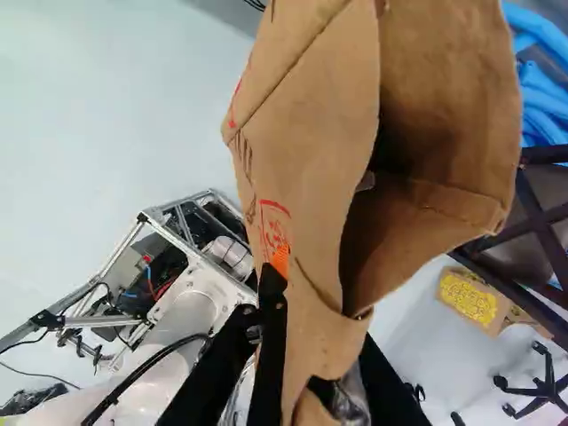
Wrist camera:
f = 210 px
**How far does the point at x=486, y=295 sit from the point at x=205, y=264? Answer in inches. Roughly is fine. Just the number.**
56

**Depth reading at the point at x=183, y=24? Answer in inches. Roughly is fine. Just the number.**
34

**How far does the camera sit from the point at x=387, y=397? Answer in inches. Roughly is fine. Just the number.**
3

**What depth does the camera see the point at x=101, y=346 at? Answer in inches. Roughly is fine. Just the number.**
27

